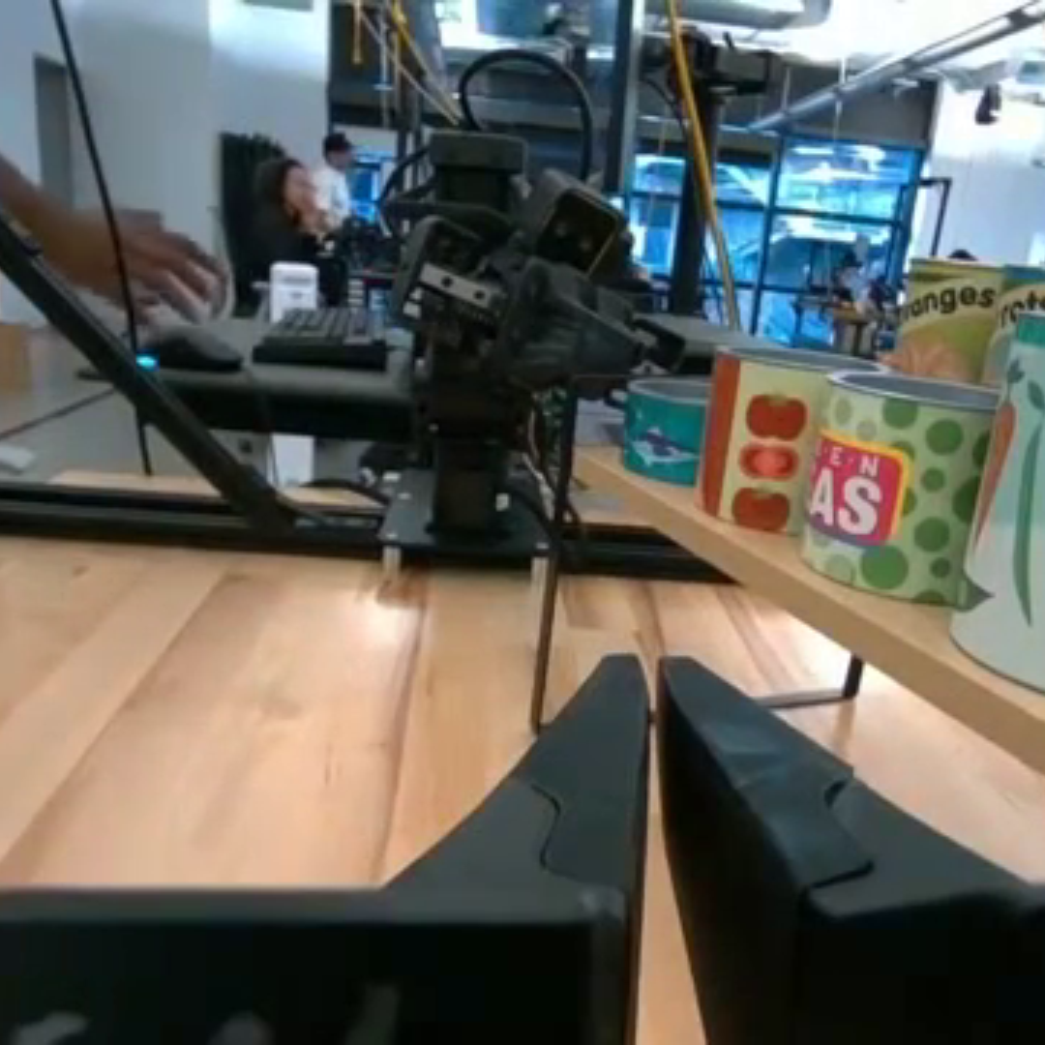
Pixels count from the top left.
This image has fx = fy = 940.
[request] Which of the red-and-white label and the short blue-grey-topped can at (x=666, y=416) is the camera farther from?
[reply] short blue-grey-topped can
[request] Quick check: the red-and-white label wider than 0.017 m? (yes/no)
[reply] Yes
